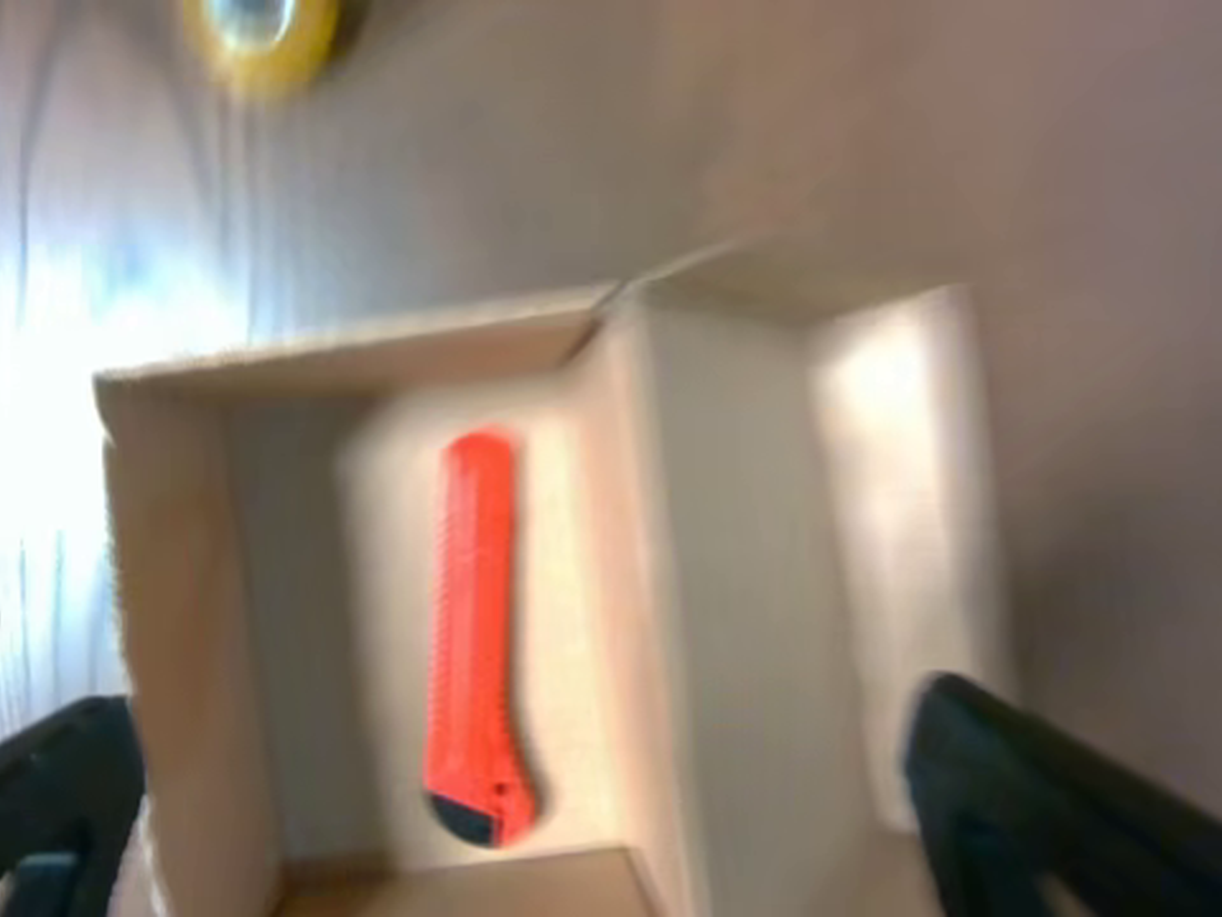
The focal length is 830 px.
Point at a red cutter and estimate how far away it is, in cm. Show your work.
Position in the image: (477, 785)
Edges: (459, 440), (483, 844)
Span in pixels = sqrt((483 - 459)^2 + (844 - 440)^2) = 405 px
Actual span ≈ 15.8 cm
Distance = focal length * actual span / span in pixels = 830 * 15.8 / 405 = 32.4 cm
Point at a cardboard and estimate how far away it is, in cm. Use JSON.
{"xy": [703, 717], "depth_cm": 23.8}
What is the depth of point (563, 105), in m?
0.344
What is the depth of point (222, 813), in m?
0.275
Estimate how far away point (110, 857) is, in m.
0.095
